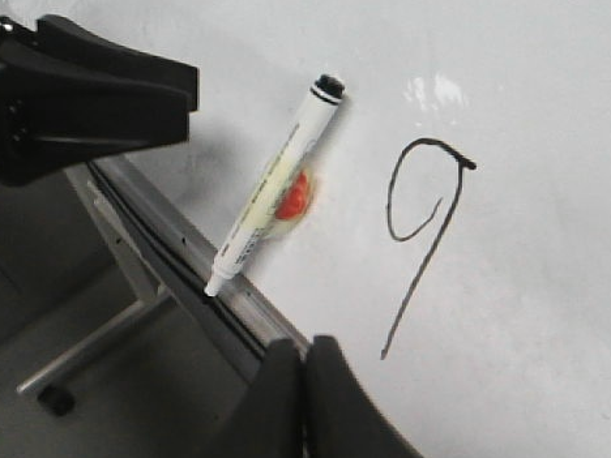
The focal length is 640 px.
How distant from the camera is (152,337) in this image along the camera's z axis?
54.29 inches

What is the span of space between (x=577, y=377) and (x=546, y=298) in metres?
0.03

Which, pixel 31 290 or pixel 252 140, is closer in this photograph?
pixel 252 140

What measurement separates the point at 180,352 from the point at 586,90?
1.21m

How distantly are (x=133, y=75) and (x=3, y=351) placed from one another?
131.7cm

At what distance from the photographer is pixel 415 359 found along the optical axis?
28.7cm

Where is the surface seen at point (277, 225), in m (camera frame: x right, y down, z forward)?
(-0.015, -0.002, 0.330)

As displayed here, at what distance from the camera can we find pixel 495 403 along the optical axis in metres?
0.27

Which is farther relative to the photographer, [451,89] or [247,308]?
[247,308]

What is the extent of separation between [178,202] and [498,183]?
0.21 m

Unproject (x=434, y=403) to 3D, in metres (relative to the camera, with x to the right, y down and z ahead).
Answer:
(0.056, 0.076, 0.282)

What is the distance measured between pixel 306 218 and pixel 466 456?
0.434 ft

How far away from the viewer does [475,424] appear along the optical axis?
0.27 meters

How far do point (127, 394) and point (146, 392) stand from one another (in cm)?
4.1

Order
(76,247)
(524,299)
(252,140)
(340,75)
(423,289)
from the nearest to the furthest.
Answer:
(524,299)
(423,289)
(340,75)
(252,140)
(76,247)

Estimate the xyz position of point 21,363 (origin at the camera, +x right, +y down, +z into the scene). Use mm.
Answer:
(-611, 289, 1390)

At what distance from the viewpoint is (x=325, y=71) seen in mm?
314

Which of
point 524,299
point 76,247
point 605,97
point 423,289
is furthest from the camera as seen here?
point 76,247

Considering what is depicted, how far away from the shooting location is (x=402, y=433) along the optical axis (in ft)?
0.96

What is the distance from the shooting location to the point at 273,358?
0.10 m

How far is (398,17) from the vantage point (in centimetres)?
28.7

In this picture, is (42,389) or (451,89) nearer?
(451,89)

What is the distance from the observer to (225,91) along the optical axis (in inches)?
14.35
